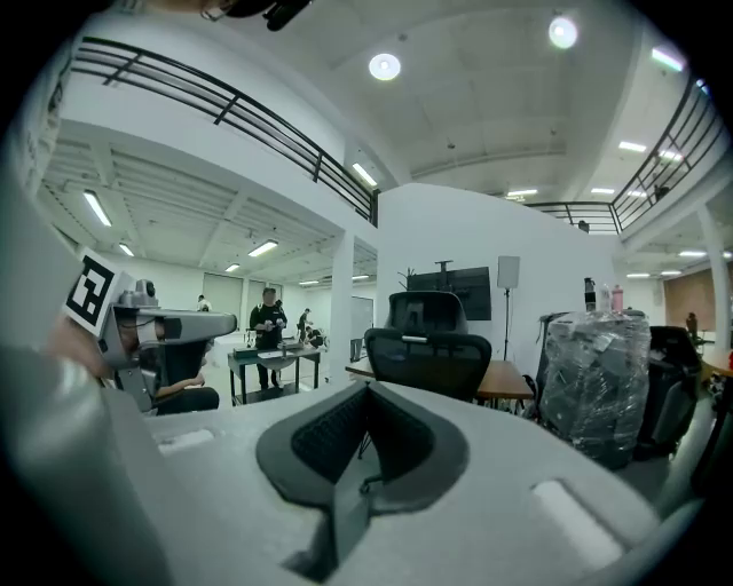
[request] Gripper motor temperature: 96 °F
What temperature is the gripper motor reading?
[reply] 96 °F
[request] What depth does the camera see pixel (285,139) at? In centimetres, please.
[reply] Roughly 188 centimeters
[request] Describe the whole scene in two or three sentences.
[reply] A fisheye view looks out over a dark gripper into a large, white-walled indoor workspace with bright ceiling lights and a railed upper level. A black mesh office chair stands in front of a desk, with a plastic-wrapped stack to its right. On the left, a person in dark clothes stands at a table, and a few other people are farther back.
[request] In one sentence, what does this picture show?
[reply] It shows a wide-angle view from a robot gripper of a bright, open workspace with office chairs, tables, a plastic-wrapped stack and a few people.
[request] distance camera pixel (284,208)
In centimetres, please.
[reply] Roughly 192 centimeters
